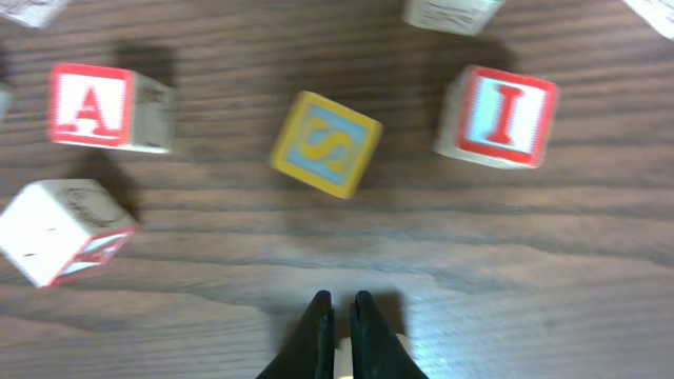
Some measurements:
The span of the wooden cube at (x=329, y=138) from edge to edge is 32 mm.
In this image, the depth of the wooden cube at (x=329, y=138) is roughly 120 mm.
